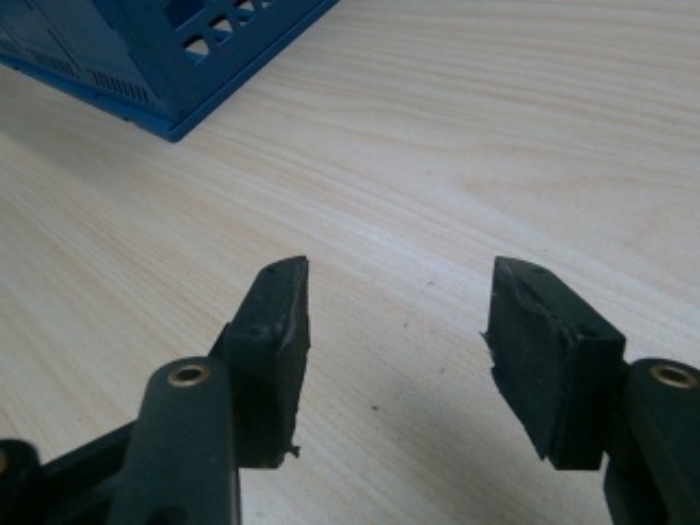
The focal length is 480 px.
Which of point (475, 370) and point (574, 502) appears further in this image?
point (475, 370)

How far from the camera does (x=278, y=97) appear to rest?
0.242m

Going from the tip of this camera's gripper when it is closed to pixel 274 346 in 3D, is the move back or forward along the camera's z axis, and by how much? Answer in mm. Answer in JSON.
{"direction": "back", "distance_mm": 42}

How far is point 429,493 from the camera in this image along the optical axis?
120mm

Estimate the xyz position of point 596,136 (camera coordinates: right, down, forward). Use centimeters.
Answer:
(9.1, -4.7, 17.4)

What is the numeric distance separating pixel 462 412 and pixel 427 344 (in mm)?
23

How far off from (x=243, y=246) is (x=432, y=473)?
10.9 cm

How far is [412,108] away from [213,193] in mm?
96

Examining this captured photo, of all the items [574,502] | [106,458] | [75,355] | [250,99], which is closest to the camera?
[106,458]

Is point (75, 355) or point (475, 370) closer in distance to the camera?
point (475, 370)

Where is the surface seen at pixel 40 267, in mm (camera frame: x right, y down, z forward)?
(-136, 2, 210)

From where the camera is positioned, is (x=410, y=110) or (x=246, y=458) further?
(x=410, y=110)

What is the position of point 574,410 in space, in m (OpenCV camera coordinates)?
(0.033, 0.022, 0.070)

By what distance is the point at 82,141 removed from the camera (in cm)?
26.5

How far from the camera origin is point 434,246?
164 mm

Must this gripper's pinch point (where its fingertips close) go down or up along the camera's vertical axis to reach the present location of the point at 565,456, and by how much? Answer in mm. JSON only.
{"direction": "down", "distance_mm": 24}

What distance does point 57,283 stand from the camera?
7.94 inches

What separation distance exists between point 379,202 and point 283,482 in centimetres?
10.2

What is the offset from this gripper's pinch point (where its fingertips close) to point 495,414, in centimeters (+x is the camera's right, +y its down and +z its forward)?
(2.8, 3.4, 1.5)

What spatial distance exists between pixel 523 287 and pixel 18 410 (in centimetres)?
17.6

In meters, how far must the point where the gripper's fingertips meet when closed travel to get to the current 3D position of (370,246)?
0.060

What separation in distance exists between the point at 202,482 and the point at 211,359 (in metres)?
0.023

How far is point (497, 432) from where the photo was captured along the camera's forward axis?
0.124m

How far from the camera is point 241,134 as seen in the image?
0.231 meters

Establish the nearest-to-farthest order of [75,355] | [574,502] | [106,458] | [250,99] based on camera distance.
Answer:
[106,458] → [574,502] → [75,355] → [250,99]

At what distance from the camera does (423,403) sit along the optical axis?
0.133 meters

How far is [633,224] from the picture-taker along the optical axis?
0.488 ft
